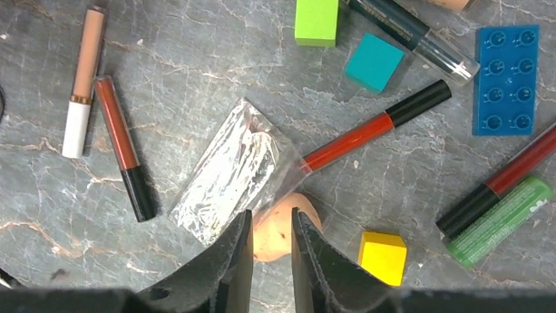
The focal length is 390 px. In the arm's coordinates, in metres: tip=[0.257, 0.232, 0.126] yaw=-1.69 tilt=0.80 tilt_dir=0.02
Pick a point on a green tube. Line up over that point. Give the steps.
Green tube: at (479, 239)
Going straight down, the gripper lands at: (294, 187)
Gap right in the image ≈ 0.111 m
Gap up in the image ≈ -0.031 m
Image right, in the arm's axes = (cos(yaw), sin(yaw)) = (cos(-1.69), sin(-1.69)) = (-0.119, -0.993)
Image up, in the arm's axes = (-sin(yaw), cos(yaw)) = (0.993, -0.119)
Move = gap right · image right + gap up · image up = 0.111 · (-0.119, -0.993) + (-0.031) · (0.993, -0.119) = (-0.044, -0.107) m
New position = tip + move = (0.257, 0.232) + (-0.044, -0.107) = (0.213, 0.125) m
Length of the move = √((-0.044)² + (-0.107)²) = 0.116 m
Lined up before the move (within 0.02 m)? 0.116 ≥ 0.02, so no
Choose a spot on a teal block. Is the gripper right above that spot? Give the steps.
Teal block: at (377, 56)
Going straight down, the gripper lands at: (294, 187)
Gap right in the image ≈ 0.048 m
Gap up in the image ≈ 0.077 m
Image right, in the arm's axes = (cos(yaw), sin(yaw)) = (cos(-1.69), sin(-1.69)) = (-0.119, -0.993)
Image up, in the arm's axes = (-sin(yaw), cos(yaw)) = (0.993, -0.119)
Move = gap right · image right + gap up · image up = 0.048 · (-0.119, -0.993) + 0.077 · (0.993, -0.119) = (0.071, -0.057) m
New position = tip + move = (0.257, 0.232) + (0.071, -0.057) = (0.328, 0.175) m
Length of the move = √(0.071² + (-0.057)²) = 0.091 m
Lined up (within 0.02 m)? 0.091 ≥ 0.02, so no
